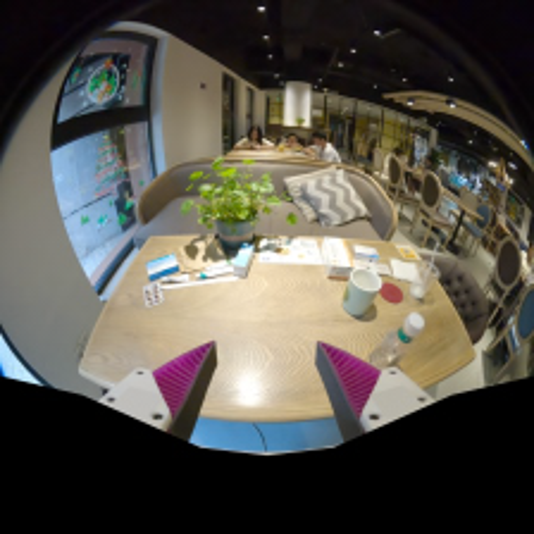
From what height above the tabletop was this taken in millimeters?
416
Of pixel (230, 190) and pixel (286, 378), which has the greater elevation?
pixel (230, 190)
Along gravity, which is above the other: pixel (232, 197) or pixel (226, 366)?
pixel (232, 197)
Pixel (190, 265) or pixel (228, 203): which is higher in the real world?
pixel (228, 203)
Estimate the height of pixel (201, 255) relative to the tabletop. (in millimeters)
21
